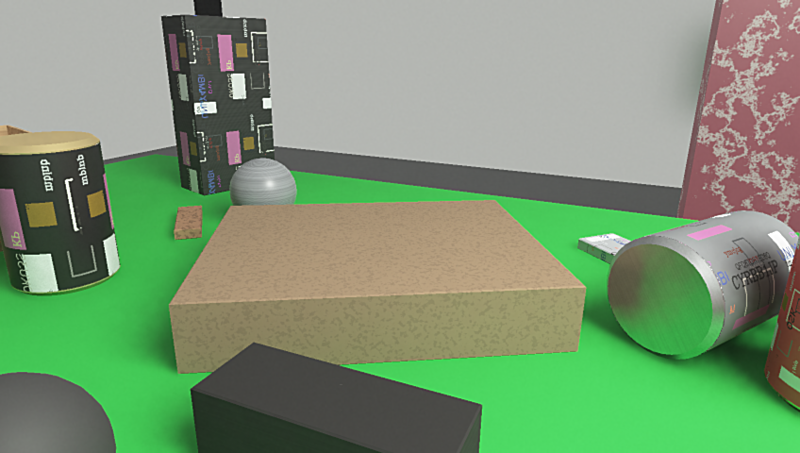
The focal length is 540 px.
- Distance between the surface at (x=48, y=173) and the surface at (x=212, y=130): 291mm
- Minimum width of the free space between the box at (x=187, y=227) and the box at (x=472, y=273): 58mm
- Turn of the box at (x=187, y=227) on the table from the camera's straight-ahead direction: 19 degrees
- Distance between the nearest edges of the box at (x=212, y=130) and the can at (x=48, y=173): 209mm
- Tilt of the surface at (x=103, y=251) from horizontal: 90 degrees
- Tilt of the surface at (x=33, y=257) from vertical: 0 degrees
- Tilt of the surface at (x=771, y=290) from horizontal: 79 degrees
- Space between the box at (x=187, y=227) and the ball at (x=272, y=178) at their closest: 34mm
